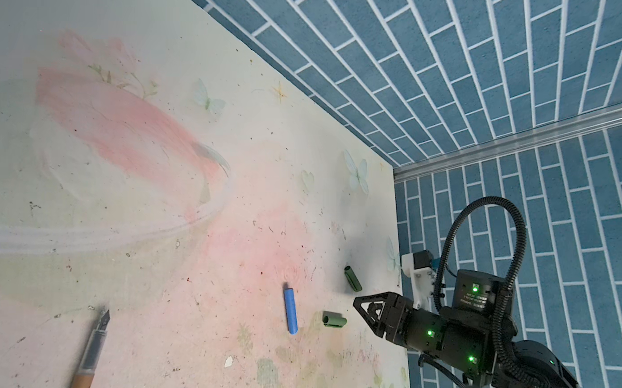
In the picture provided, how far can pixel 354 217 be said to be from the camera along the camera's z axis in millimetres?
619

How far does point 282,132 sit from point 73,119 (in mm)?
269

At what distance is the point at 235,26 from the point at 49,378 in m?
0.419

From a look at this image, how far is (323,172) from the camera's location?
560 mm

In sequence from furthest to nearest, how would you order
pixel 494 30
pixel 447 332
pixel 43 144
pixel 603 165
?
pixel 603 165
pixel 494 30
pixel 447 332
pixel 43 144

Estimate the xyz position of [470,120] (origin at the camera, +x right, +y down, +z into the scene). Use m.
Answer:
(0.357, -0.147, 0.669)

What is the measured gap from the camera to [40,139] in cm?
25.0

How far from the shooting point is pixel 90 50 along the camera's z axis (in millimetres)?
295

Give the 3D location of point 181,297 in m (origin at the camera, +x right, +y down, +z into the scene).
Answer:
(-0.131, 0.100, 0.304)

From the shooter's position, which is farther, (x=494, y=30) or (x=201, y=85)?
(x=494, y=30)

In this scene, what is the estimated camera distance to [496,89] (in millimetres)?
572

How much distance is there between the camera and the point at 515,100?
599mm

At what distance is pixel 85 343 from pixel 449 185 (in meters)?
0.811

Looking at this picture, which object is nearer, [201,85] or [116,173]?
[116,173]

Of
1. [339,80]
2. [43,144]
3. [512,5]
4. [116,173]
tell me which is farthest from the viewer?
[339,80]

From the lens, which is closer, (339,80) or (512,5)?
(512,5)

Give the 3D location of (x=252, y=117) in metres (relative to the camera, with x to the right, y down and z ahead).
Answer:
(-0.081, -0.097, 0.441)

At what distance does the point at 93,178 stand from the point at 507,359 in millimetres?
446

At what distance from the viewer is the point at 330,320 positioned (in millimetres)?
478

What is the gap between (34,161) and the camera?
0.243m

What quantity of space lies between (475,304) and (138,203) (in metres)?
0.380

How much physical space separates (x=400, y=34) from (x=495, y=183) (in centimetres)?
48.0

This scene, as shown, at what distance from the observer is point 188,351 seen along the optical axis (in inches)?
11.62
